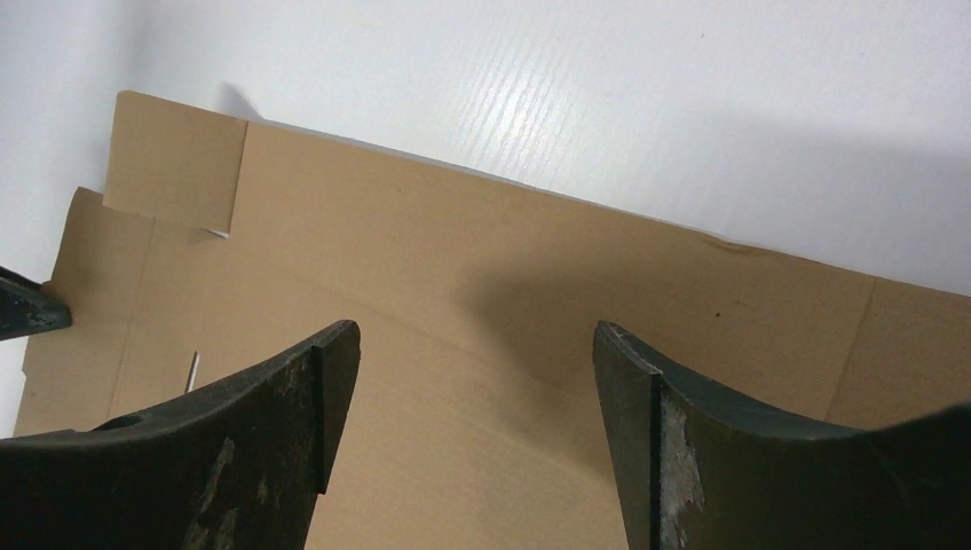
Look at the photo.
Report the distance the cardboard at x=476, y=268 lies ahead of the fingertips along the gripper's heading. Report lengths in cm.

3.0 centimeters

